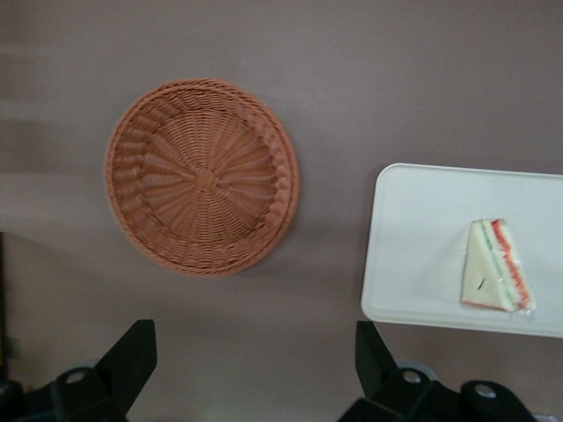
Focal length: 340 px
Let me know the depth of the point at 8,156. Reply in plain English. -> The distance from the camera to the point at 8,156 is 57.0cm.
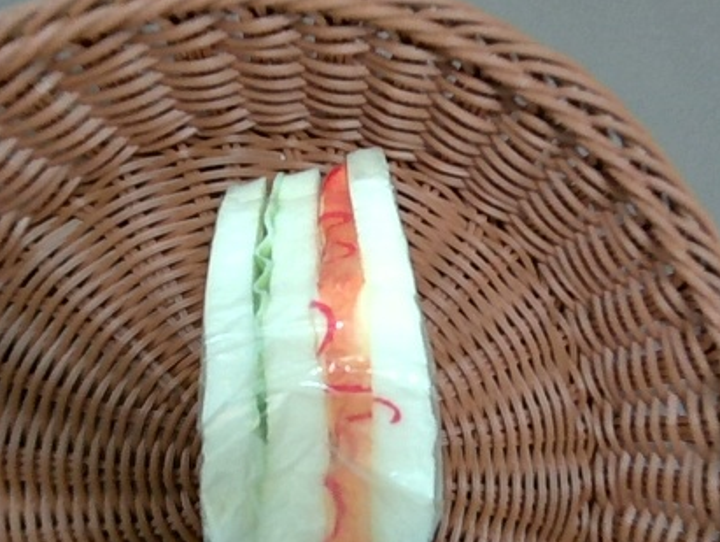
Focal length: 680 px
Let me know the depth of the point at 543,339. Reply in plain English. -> The distance from the camera to the point at 543,339 is 23.0cm.
